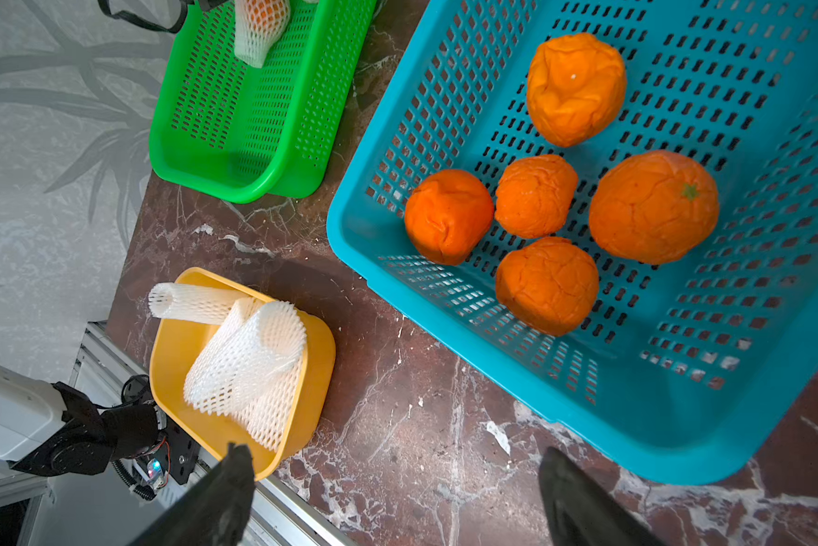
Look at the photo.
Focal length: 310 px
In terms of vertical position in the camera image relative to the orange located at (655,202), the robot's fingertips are further down.
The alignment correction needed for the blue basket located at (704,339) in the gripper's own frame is 17.8 centimeters right and 2.1 centimeters down.
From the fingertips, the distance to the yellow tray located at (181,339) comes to 42.7 centimeters.
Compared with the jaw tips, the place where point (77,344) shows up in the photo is higher.
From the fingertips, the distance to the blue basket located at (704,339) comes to 19.9 centimeters.
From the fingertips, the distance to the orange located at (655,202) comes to 20.1 centimeters.
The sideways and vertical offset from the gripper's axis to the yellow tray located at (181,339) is 28.3 centimeters left and 16.4 centimeters down.
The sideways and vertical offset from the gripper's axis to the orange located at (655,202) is 15.3 centimeters right and 4.4 centimeters up.
